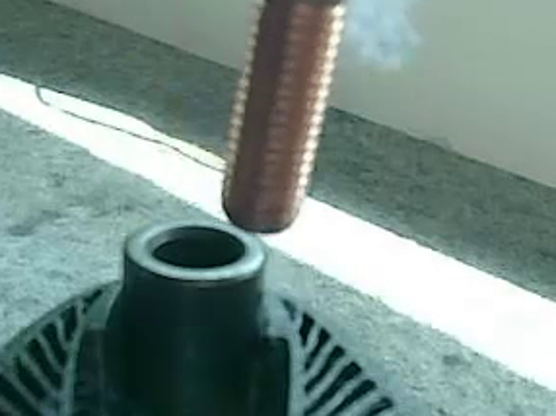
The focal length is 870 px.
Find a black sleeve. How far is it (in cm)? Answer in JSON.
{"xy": [185, 372], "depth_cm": 11.3}
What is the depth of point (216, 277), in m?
0.11
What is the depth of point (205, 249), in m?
0.12
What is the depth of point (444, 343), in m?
0.36
